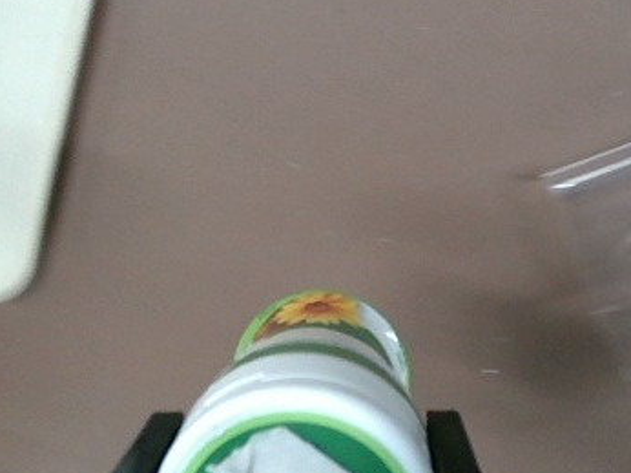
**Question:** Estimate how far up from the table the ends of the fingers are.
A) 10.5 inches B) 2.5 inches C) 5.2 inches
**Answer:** A

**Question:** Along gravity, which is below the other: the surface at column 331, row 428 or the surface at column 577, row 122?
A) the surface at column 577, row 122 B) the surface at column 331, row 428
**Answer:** A

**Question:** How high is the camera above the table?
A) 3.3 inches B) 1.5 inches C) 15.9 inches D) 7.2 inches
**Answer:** C

